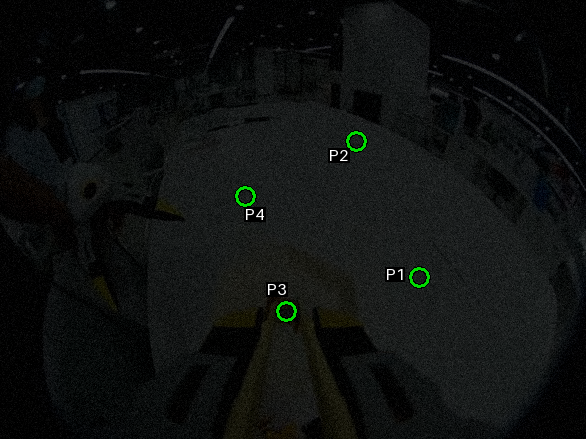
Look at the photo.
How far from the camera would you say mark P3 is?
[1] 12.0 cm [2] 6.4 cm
[1]
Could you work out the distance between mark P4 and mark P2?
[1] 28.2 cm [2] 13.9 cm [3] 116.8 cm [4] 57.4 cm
[4]
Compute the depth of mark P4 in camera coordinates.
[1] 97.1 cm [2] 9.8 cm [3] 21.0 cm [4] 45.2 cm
[4]
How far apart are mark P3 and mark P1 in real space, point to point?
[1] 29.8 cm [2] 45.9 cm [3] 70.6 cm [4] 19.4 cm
[1]
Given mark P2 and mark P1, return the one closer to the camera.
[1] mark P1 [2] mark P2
[1]
